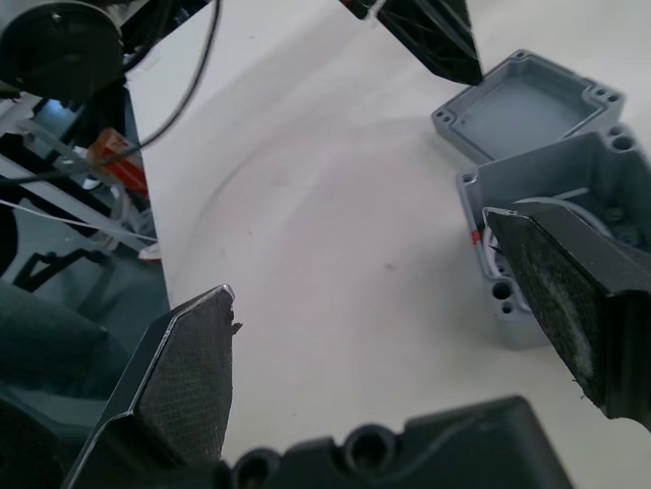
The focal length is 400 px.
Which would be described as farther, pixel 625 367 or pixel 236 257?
pixel 236 257

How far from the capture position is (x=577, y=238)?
2.78 inches

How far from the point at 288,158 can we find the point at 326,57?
114 mm

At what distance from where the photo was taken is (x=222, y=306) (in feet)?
0.32

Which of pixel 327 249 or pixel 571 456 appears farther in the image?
pixel 327 249

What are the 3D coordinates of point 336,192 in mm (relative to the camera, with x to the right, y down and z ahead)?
(6, -32, 259)

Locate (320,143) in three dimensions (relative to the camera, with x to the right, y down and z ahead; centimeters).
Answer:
(-0.4, -7.1, 28.8)

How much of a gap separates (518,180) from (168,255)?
0.22 meters

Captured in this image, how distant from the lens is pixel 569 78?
225 mm

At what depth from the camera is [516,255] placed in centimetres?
9.3

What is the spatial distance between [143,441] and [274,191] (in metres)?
0.22

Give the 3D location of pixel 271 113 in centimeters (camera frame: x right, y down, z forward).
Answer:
(-4.4, -10.3, 32.0)

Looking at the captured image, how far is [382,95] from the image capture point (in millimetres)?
294

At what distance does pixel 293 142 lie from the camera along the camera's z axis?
0.30 m

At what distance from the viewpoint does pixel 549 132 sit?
0.23 metres

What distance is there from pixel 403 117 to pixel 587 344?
231mm

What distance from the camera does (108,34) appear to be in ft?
0.78

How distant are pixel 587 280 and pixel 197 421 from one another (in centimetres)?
7.2

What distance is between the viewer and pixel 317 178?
0.886ft

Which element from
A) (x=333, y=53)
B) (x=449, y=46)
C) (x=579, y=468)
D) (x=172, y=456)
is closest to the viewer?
(x=172, y=456)

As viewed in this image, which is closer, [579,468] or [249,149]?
[579,468]

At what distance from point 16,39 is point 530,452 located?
0.948 feet

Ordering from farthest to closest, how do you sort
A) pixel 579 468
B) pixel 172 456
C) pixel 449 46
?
pixel 449 46 > pixel 579 468 > pixel 172 456
